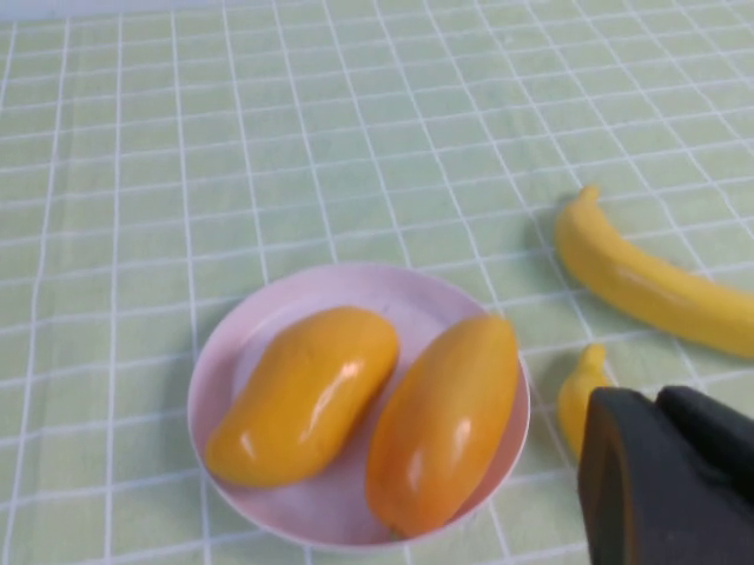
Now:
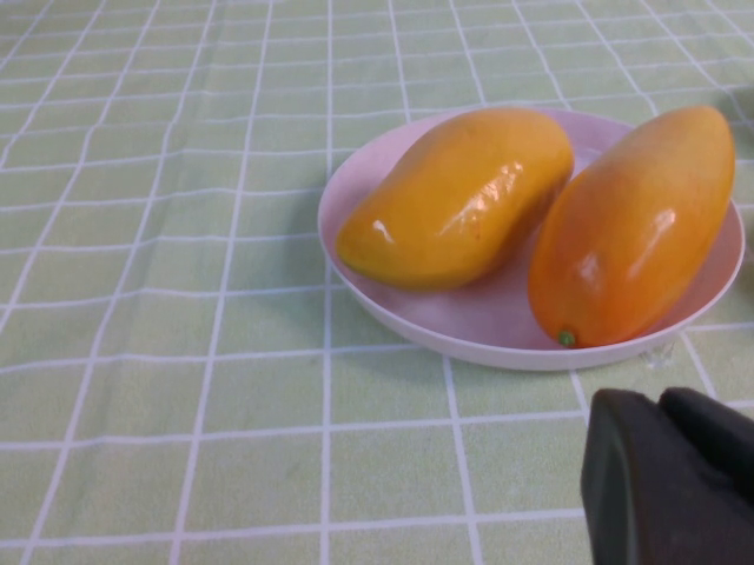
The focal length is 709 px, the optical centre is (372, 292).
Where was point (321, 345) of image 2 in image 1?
[201, 536]
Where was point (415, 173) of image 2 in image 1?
[267, 392]
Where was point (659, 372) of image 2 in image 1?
[467, 534]
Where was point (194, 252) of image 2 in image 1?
[79, 442]
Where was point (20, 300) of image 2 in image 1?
out of view
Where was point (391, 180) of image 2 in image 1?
[248, 395]
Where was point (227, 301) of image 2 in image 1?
[115, 497]
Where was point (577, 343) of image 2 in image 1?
[405, 537]
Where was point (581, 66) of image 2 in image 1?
[412, 184]
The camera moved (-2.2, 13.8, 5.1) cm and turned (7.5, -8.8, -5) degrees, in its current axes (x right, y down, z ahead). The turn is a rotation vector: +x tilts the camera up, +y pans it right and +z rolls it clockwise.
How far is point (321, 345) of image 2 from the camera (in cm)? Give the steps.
Match in image 1: (201, 536)
Lens distortion: small
With the camera's turn undone = (201, 536) rotated by (-7.5, 8.8, 5) degrees = (282, 625)
Shift in y = 625 - 345 = 280 px
Pixels from centre = 625 - 292 = 333 px
Depth = (focal length * move down - pixels from centre * move ahead) / shift = (709 * 13.8 - 333 * 5.1) / 280 = (9784.2 - 1698.3) / 280 = 8085.9 / 280 = 28.9 cm
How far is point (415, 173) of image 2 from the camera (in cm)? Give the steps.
Match in image 1: (267, 392)
Lens distortion: small
With the camera's turn undone = (267, 392) rotated by (-7.5, 8.8, 5) degrees = (363, 482)
Shift in y = 482 - 173 = 309 px
Pixels from centre = 482 - 292 = 190 px
Depth = (focal length * move down - pixels from centre * move ahead) / shift = (709 * 13.8 - 190 * 5.1) / 309 = (9784.2 - 969) / 309 = 8815.2 / 309 = 28.5 cm
